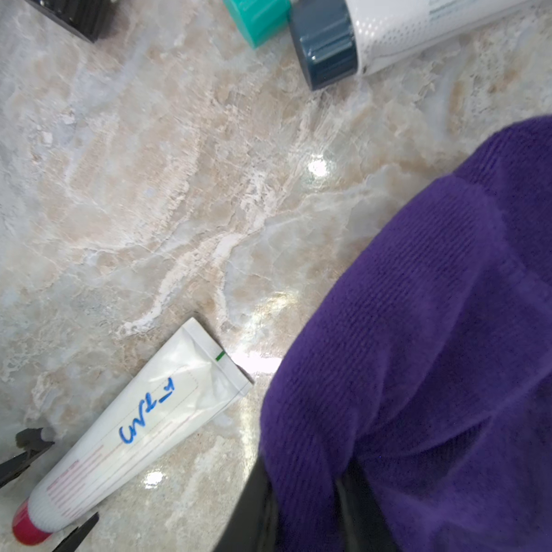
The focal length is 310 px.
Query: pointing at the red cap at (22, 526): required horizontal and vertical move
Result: 18.3 centimetres to the left / 12.7 centimetres down.
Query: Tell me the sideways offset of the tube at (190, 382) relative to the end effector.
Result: 7.3 centimetres to the left.
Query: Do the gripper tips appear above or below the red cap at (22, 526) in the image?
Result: Above.
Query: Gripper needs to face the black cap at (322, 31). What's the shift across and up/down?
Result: 0.1 centimetres to the right / 11.1 centimetres up.
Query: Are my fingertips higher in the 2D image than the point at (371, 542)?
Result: Yes.
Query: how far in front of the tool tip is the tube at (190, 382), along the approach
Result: 7.1 centimetres.
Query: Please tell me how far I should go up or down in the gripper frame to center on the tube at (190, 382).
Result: 4.3 centimetres down.
